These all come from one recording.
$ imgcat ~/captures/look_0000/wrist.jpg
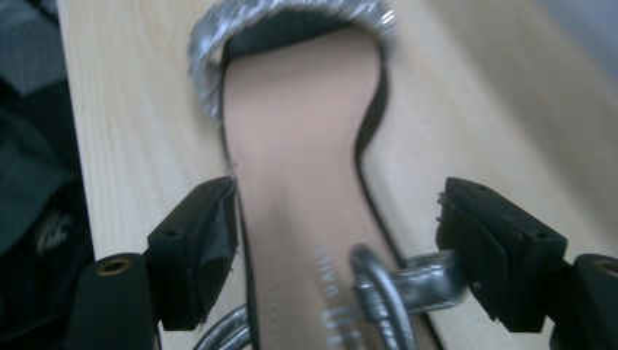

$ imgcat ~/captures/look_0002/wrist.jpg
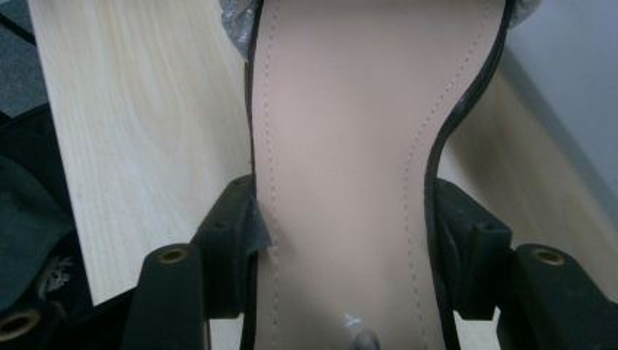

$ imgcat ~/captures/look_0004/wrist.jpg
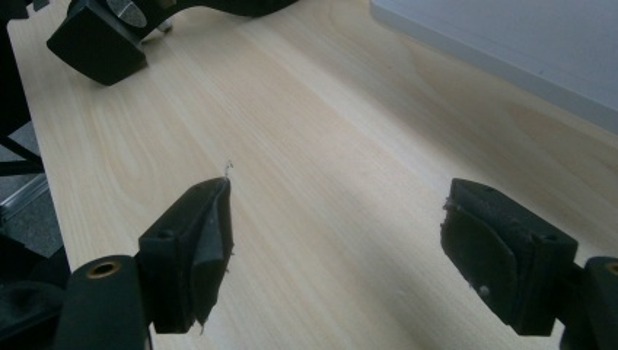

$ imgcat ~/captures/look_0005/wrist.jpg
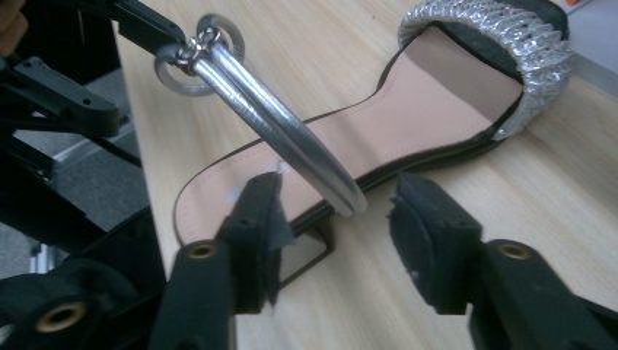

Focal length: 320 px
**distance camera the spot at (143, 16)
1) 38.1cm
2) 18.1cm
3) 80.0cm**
2) 18.1cm

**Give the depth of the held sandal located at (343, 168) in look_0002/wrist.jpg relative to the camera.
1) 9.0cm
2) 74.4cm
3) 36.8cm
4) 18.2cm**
1) 9.0cm

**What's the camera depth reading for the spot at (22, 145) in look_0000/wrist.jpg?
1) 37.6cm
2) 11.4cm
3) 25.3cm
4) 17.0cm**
3) 25.3cm

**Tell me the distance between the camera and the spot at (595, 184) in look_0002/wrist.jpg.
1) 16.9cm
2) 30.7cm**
1) 16.9cm

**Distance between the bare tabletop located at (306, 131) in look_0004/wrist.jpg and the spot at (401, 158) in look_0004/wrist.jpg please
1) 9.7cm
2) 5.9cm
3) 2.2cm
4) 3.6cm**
2) 5.9cm

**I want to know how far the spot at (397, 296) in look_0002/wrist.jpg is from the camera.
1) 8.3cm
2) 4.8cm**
1) 8.3cm

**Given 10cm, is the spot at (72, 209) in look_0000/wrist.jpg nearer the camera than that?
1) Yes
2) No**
2) No

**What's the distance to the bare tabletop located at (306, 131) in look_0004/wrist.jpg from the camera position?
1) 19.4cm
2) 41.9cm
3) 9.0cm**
1) 19.4cm

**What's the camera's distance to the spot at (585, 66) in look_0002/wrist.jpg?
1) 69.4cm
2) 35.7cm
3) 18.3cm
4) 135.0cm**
3) 18.3cm

